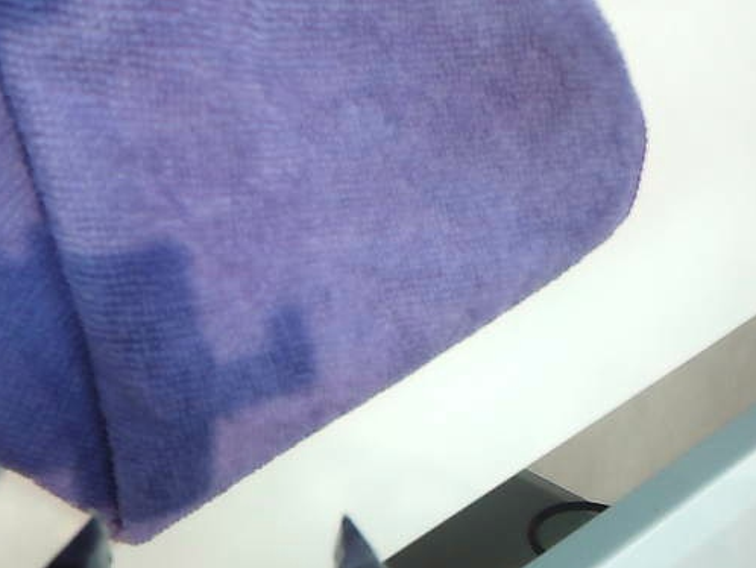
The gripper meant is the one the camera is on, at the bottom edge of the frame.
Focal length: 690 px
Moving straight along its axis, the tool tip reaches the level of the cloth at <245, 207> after 8.1 cm.
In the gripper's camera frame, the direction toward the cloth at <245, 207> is up.
